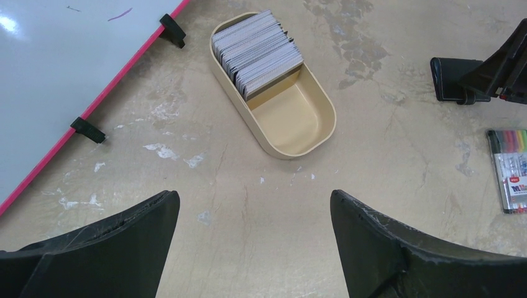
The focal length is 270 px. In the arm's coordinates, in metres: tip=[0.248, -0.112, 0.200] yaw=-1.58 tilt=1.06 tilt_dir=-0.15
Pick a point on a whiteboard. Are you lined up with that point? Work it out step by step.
Whiteboard: pixel (74, 41)
Where the gripper would land if it went straight down: (222, 203)
Offset right in the image ≈ -0.156 m
Offset up in the image ≈ 0.154 m
Image right, in the arm's axes = (cos(yaw), sin(yaw)) = (cos(-1.58), sin(-1.58)) = (-0.009, -1.000)
Image up, in the arm's axes = (-sin(yaw), cos(yaw)) = (1.000, -0.009)
Move = offset right × image right + offset up × image up = -0.156 × (-0.009, -1.000) + 0.154 × (1.000, -0.009) = (0.155, 0.155) m
New position = tip + move = (0.248, -0.112) + (0.155, 0.155) = (0.403, 0.043) m
Length of the move = √(0.155² + 0.155²) = 0.219 m
Lined up (within 0.02 m)? 0.219 ≥ 0.02, so no
